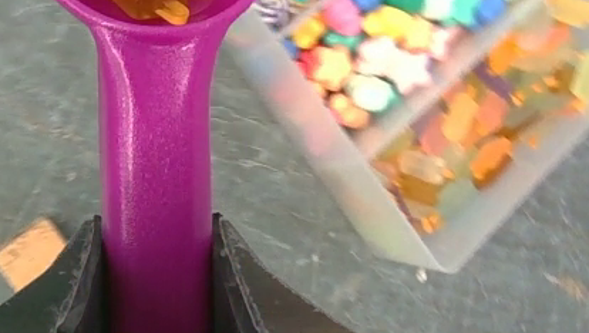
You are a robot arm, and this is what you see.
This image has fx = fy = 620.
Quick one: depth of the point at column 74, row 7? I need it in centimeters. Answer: The camera is 11.5 centimeters from the point at column 74, row 7.
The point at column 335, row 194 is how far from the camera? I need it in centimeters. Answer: Around 35.6 centimeters.
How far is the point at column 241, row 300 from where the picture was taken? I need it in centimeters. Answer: 9.5 centimeters from the camera.
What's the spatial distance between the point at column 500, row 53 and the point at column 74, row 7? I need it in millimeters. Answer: The distance is about 301 millimeters.
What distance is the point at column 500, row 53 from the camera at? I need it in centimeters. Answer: The point at column 500, row 53 sits about 37.2 centimeters away.
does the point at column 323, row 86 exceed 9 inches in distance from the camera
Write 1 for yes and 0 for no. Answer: 1
